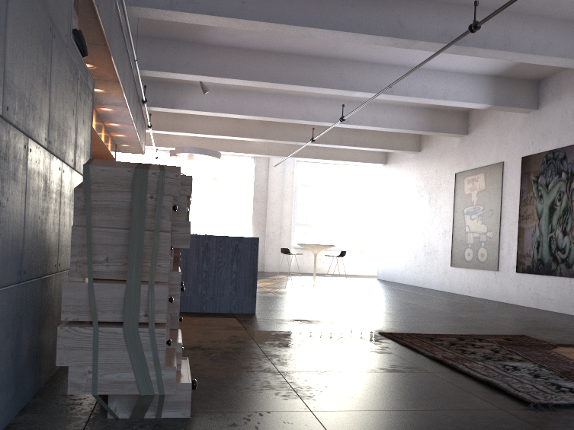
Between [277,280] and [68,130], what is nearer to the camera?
[68,130]

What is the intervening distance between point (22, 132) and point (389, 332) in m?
4.65

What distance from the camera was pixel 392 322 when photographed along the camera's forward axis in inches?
319

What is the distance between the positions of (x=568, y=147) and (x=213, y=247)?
608 centimetres

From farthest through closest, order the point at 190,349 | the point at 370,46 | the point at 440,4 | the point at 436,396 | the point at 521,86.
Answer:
the point at 521,86 > the point at 370,46 > the point at 440,4 > the point at 190,349 > the point at 436,396

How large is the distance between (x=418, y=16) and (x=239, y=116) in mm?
6225

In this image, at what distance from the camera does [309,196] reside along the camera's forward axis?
22932mm

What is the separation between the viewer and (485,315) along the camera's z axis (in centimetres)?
954

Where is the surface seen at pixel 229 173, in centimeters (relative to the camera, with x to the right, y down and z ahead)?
(-187, -133, 2221)

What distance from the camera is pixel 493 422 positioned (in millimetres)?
3400

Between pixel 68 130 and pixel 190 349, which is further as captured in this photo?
pixel 190 349

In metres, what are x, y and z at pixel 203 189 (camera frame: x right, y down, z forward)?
(-2.70, -0.82, 22.07)

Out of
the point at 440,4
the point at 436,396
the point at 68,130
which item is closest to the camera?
the point at 436,396

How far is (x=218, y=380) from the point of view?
4215 mm

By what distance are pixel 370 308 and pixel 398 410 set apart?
634 centimetres

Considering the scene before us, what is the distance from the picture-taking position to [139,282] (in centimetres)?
314

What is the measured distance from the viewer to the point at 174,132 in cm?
1653

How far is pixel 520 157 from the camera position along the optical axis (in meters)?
12.2

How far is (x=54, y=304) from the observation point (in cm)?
420

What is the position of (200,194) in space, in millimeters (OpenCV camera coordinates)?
(-2795, -652, 22080)

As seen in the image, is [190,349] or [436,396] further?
[190,349]

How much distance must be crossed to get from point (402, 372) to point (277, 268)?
57.6 ft

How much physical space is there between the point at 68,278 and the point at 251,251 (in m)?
3.87
